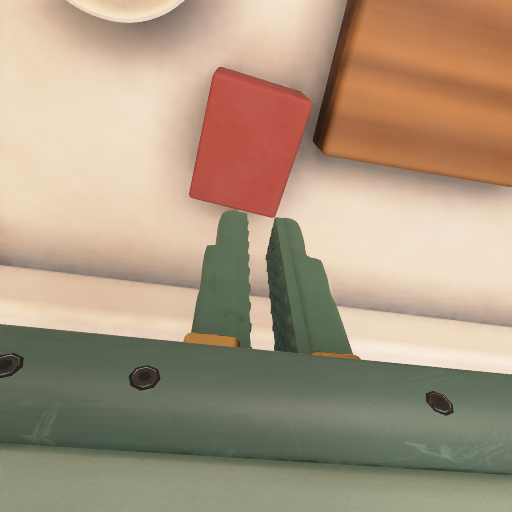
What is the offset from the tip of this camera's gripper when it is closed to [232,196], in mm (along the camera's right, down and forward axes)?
(-18, -37, 124)

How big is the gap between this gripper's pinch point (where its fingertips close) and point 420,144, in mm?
186

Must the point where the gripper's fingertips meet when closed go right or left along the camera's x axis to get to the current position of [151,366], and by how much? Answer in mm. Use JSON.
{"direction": "left", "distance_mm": 18}

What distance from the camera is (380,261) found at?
14.84 inches

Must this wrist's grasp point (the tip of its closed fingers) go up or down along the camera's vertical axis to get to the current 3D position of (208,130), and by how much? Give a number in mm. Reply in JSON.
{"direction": "up", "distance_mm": 78}

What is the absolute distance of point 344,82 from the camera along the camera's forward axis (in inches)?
9.76

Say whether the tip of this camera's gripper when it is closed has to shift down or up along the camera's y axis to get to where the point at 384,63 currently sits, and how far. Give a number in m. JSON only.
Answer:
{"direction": "up", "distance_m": 0.120}

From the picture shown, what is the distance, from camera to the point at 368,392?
6.3 centimetres

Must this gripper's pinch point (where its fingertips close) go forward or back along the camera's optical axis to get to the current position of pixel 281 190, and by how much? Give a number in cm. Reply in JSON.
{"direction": "forward", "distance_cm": 12.3}

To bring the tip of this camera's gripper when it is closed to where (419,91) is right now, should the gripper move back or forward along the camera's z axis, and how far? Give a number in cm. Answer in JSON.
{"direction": "forward", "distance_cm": 9.9}

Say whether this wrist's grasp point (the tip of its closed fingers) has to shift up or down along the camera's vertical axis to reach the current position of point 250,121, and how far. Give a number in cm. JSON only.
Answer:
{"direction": "up", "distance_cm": 8.3}

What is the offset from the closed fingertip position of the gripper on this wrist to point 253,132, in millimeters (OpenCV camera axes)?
(-2, -77, 100)

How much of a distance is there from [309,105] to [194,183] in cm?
9.8

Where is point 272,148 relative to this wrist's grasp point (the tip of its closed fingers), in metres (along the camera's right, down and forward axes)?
(0.011, -0.068, 0.106)

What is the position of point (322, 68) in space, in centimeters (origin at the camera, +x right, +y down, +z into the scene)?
(5.2, -14.6, 28.3)

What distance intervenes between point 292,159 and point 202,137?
0.07 meters

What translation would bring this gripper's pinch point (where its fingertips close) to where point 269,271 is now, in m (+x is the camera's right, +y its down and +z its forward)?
(0.005, 0.015, -0.013)

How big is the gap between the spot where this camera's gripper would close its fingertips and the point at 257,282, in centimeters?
23.6

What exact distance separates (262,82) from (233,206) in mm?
91

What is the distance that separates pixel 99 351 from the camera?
6.0 cm
